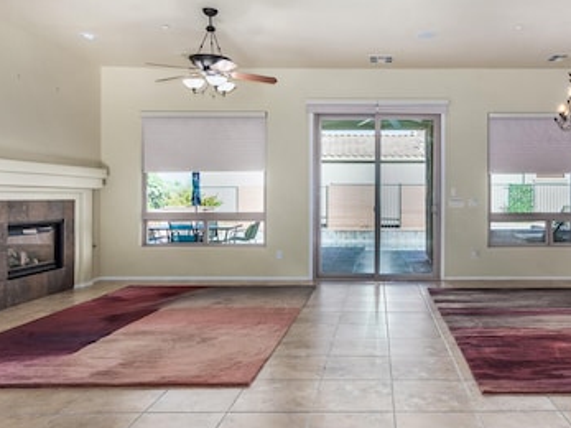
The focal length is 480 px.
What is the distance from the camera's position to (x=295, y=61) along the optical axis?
21.9 ft

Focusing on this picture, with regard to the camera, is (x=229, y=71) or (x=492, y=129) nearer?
(x=229, y=71)

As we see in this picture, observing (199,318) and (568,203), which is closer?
(199,318)

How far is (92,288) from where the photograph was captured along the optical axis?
702cm

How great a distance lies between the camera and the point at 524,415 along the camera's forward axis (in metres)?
2.52

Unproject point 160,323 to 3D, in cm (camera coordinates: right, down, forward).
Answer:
(-114, 104, 496)

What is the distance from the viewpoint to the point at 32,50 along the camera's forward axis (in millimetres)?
6139

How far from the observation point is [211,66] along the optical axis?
4.53m

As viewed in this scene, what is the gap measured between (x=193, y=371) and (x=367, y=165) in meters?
4.27

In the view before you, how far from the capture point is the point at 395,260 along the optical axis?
7.11 metres

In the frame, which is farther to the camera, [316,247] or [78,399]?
[316,247]

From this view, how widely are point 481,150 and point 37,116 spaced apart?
5.74 m

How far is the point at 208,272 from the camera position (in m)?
7.41

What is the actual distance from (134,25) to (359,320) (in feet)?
13.1

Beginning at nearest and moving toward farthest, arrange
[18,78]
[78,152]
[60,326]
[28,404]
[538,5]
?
[28,404] < [538,5] < [60,326] < [18,78] < [78,152]

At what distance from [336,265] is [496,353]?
390 cm

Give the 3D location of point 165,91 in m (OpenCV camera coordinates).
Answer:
(-1.69, -1.82, 7.40)

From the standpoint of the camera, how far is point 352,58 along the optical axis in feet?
20.7

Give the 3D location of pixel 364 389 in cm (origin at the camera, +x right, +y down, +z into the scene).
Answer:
(52, 111, 306)

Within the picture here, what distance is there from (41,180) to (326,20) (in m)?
3.76

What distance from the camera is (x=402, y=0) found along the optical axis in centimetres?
431

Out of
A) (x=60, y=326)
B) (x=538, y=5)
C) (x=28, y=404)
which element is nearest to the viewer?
(x=28, y=404)

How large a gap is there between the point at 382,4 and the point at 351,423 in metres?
3.70
